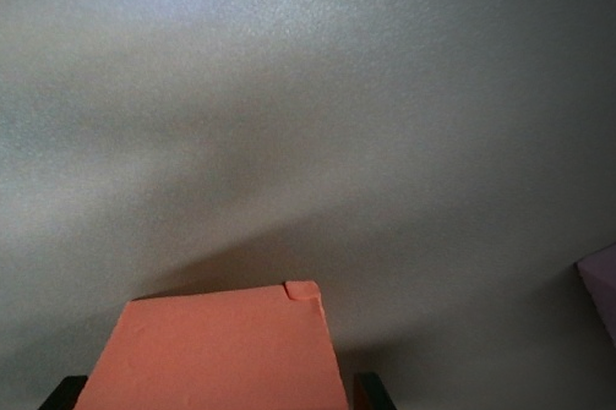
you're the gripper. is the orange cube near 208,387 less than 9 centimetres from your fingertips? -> yes
